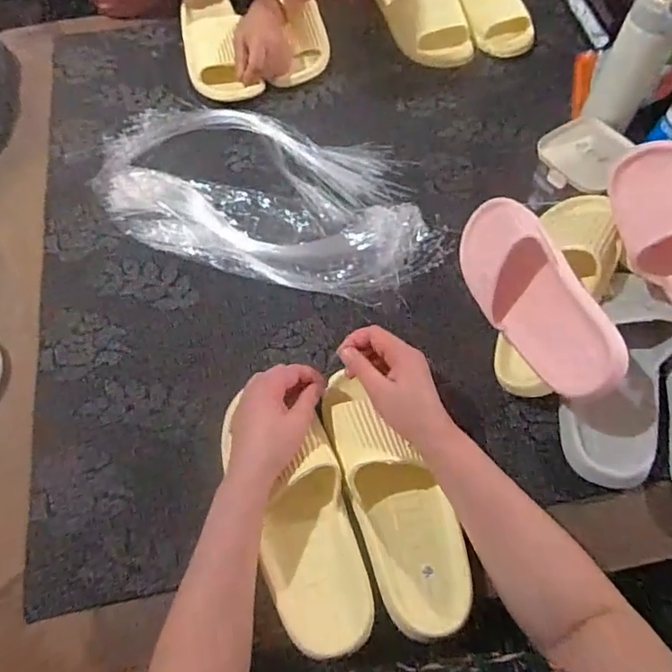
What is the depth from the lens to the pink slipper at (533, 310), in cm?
57.9
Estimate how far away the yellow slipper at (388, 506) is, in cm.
53.5
